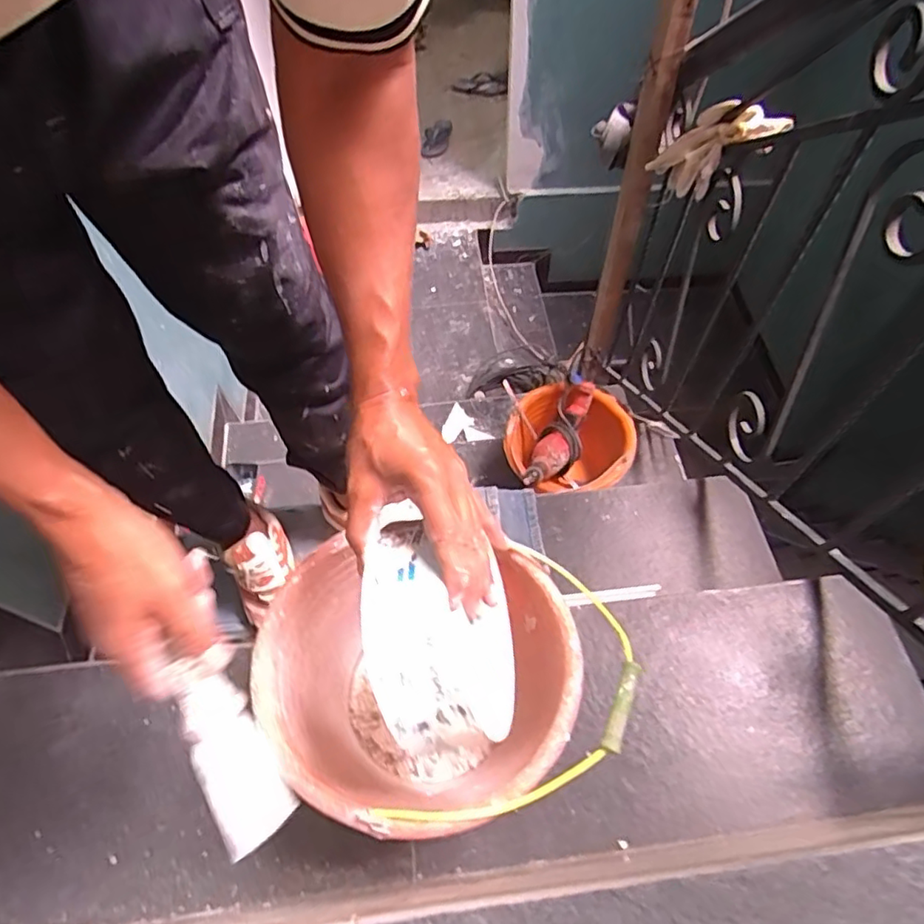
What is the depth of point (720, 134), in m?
0.90
